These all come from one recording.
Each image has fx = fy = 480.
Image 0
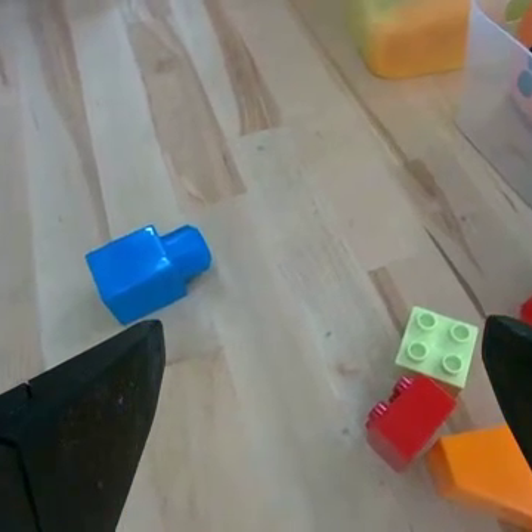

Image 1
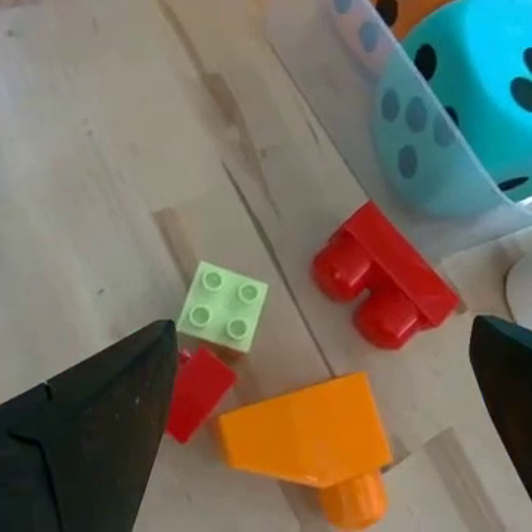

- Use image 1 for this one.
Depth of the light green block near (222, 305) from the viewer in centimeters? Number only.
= 20.2
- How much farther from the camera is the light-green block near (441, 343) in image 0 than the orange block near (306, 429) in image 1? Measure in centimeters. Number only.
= 3.7
